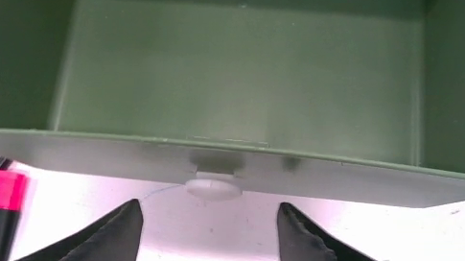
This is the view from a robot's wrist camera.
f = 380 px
the green drawer at 234,59 less than 11 centimetres from the end effector fingertips
(Y/N)
Answer:
Y
